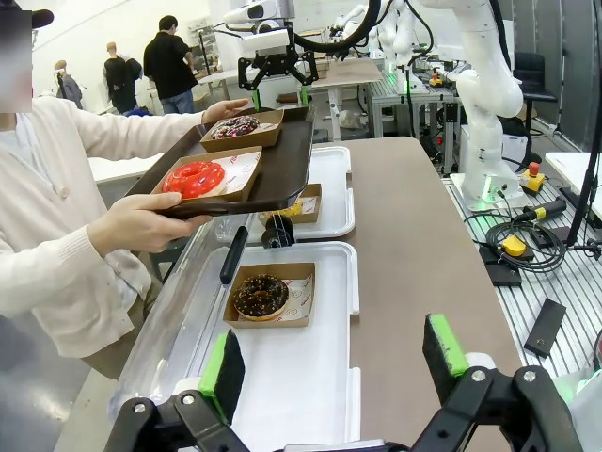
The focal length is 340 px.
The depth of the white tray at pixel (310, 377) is 45cm.
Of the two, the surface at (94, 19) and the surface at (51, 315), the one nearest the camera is the surface at (51, 315).
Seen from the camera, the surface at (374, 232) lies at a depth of 70cm.
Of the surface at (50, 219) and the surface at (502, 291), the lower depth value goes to the surface at (50, 219).
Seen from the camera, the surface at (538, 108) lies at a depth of 359cm.
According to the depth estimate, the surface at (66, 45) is 350cm from the camera.
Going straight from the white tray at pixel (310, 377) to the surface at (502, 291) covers 52cm.
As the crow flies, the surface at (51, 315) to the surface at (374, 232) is 66cm.
